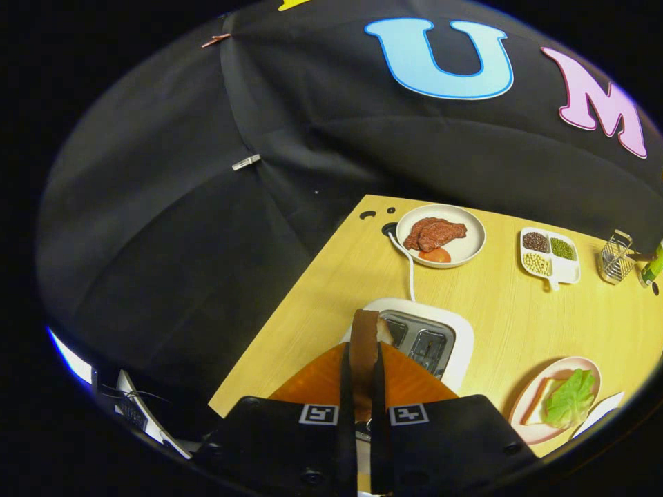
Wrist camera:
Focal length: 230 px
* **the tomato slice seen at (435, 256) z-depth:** 427 mm
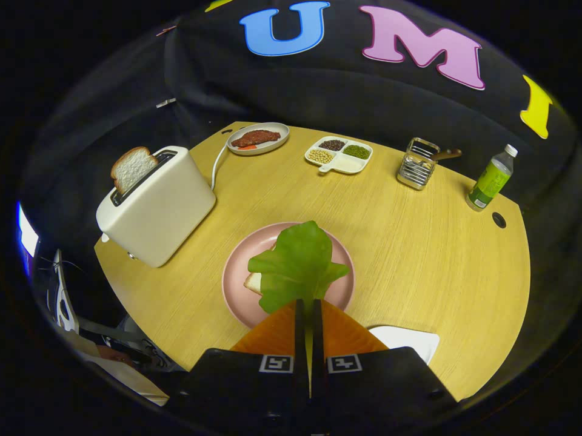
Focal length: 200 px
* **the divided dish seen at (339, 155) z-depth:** 470 mm
